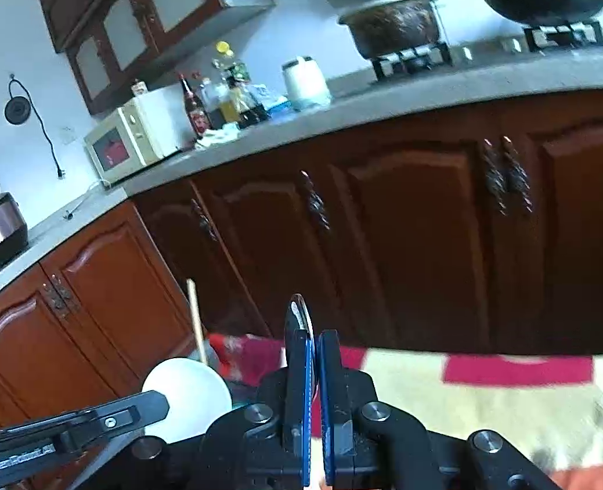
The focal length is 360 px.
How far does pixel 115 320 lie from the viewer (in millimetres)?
1145

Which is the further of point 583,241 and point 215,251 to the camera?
point 215,251

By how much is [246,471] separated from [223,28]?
1447mm

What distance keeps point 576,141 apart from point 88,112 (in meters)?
1.969

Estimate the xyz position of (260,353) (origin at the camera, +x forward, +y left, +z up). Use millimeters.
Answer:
(488, 58, -152)

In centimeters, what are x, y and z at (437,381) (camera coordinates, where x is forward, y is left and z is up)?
(33.3, -14.0, -14.1)

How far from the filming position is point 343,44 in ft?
3.589

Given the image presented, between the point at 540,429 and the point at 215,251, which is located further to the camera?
the point at 215,251

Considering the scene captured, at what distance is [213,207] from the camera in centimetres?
100.8

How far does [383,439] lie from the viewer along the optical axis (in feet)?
0.228

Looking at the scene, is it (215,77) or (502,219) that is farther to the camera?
(215,77)

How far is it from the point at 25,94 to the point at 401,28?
1.677m

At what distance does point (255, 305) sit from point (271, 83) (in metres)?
0.848

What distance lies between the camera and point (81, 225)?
1.058 metres

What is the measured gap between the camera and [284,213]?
0.885 m

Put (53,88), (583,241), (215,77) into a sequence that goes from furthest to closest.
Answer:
1. (53,88)
2. (215,77)
3. (583,241)

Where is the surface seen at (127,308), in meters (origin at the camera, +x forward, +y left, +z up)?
(1.191, 0.635, -0.230)

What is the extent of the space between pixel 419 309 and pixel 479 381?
54.1 centimetres

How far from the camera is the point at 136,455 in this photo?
0.204 feet

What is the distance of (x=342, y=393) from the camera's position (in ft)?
0.283

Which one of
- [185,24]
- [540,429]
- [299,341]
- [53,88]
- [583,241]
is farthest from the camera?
[53,88]

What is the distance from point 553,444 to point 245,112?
105.4 centimetres

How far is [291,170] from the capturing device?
0.802m
